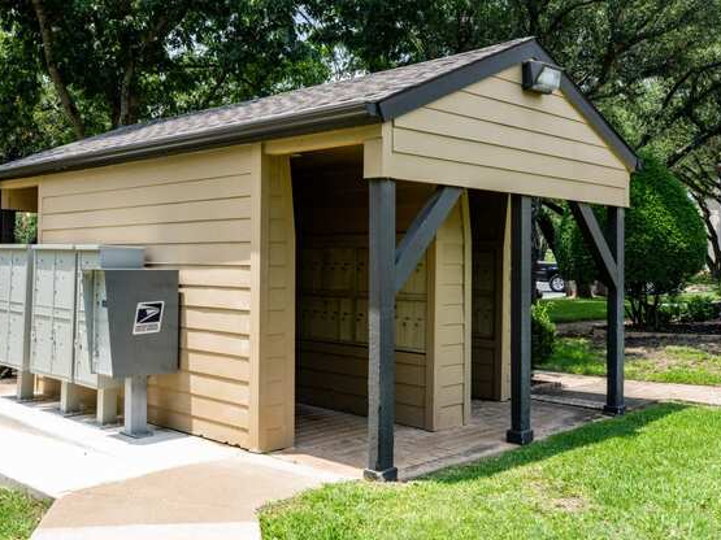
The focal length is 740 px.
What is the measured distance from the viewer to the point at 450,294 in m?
6.60

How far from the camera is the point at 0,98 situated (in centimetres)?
1350

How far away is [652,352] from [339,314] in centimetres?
624

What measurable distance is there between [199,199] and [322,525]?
10.1 feet

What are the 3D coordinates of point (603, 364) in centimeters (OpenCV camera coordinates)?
(346, 134, 1062)

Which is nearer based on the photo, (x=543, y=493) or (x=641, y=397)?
(x=543, y=493)

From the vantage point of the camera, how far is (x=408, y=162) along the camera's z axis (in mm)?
5010

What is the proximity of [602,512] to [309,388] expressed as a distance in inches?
150

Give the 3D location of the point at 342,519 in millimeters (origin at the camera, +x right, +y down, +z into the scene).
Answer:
(-99, 1352, 3993)

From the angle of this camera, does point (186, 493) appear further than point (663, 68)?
No

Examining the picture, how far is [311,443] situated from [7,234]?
5.29 metres

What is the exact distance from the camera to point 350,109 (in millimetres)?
4754

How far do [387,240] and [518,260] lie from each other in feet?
5.24

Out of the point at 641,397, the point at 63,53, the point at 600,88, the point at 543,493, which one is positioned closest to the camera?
the point at 543,493

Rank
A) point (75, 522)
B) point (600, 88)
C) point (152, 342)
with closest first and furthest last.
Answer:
point (75, 522) < point (152, 342) < point (600, 88)

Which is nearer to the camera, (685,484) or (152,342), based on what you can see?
(685,484)

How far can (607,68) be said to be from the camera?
14.2m

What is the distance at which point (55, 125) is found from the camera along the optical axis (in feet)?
58.8

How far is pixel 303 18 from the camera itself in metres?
13.2

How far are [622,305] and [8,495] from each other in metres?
5.69

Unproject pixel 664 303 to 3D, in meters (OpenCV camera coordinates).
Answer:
(6.87, 0.75, 16.88)

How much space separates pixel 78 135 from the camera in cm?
1284

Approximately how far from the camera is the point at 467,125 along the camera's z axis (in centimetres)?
553
